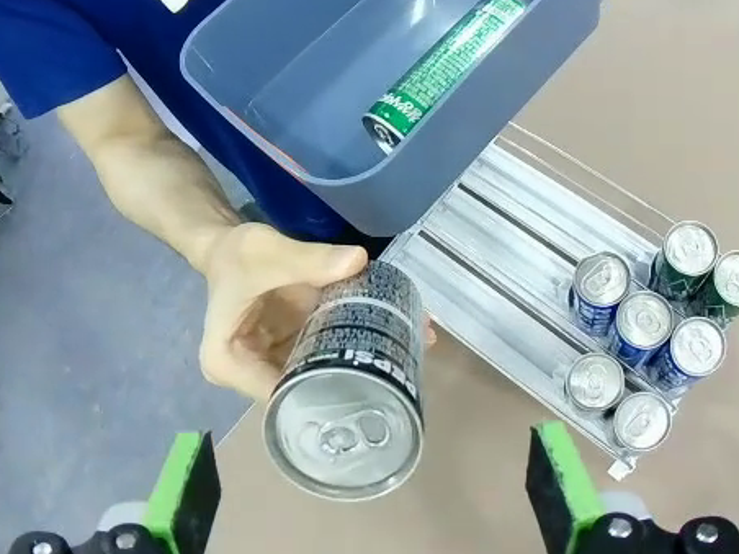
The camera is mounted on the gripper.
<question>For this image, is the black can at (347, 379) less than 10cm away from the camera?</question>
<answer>No.</answer>
